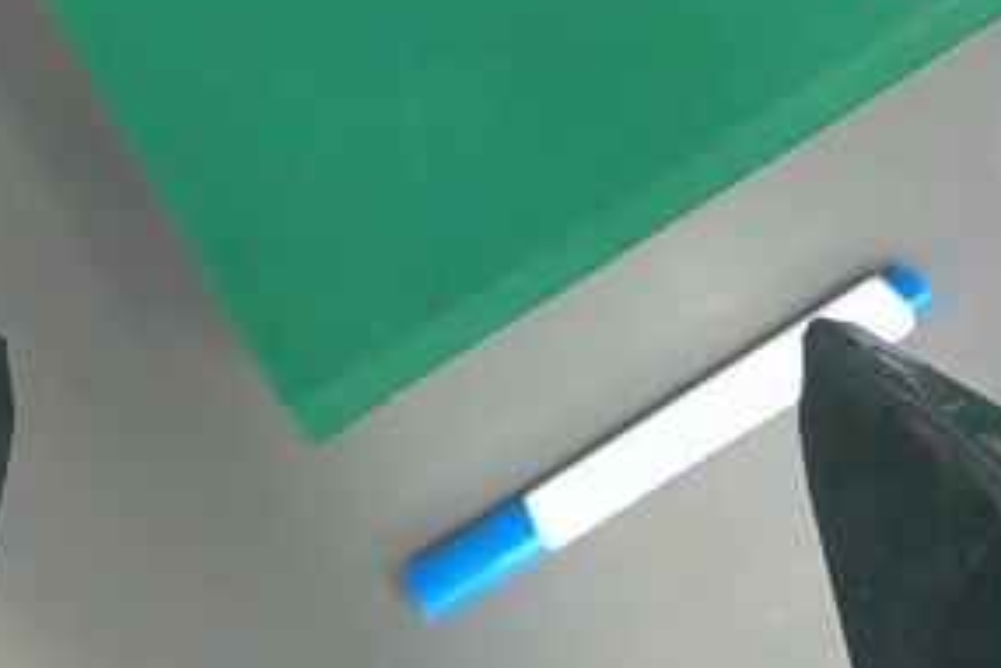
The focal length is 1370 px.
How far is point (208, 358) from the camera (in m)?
0.289
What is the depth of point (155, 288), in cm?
28.9
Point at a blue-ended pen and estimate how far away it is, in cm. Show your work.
Pixel: (757, 389)
Opposite edges: (414, 601), (924, 283)
Apparent size = √((924 - 414)² + (601 - 283)²) = 601 px
Actual size ≈ 12.4 cm
Depth = focal length · actual size / apparent size = 1370 · 12.4 / 601 = 28.3 cm
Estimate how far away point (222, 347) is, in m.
0.289
